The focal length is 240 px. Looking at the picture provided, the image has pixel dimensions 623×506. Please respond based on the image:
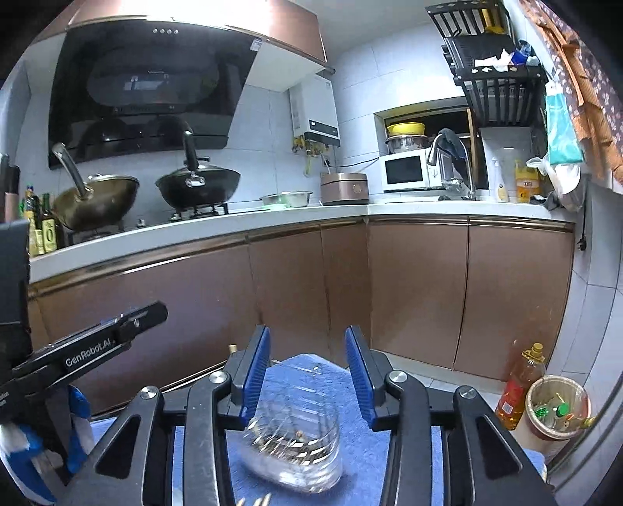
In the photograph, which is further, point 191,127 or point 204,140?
point 204,140

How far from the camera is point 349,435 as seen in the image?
30.2cm

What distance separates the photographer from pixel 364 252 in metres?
1.047

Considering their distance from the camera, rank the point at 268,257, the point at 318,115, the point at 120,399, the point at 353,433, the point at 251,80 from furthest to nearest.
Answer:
1. the point at 318,115
2. the point at 251,80
3. the point at 268,257
4. the point at 120,399
5. the point at 353,433

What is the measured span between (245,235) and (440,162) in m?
1.162

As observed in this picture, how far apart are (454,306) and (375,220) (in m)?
0.500

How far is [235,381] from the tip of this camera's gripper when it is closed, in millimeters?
58

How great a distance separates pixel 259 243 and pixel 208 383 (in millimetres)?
599

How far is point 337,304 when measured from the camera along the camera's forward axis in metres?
0.939

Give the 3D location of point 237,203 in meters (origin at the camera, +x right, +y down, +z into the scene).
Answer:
(-0.373, -0.357, 1.200)

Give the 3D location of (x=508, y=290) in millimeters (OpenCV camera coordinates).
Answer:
(738, 73, 650)

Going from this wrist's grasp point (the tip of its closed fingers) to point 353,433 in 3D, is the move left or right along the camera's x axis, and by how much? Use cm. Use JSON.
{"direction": "right", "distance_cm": 7.0}

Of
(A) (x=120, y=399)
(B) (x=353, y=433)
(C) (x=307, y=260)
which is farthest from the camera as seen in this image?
(C) (x=307, y=260)

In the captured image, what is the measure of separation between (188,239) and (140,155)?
2.388 feet

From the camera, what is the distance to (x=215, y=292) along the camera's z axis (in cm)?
57.3

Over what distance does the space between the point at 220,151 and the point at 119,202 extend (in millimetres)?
708

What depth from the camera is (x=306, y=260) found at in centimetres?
79.4

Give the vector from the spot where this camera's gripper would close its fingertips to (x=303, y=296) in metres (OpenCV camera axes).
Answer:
(-0.018, 0.050, 0.672)

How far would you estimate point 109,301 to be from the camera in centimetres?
37.8

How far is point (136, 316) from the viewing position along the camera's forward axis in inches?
6.07

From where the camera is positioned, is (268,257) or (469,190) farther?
(469,190)

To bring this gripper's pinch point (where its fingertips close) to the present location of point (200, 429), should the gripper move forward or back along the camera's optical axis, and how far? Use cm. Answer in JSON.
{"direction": "back", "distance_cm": 7.5}

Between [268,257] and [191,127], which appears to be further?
[191,127]

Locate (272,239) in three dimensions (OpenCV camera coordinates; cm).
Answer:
(-10.2, -9.1, 68.5)

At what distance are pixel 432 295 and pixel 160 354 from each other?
3.189 ft

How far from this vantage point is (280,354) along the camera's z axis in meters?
0.753

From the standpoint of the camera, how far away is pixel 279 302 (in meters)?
0.731
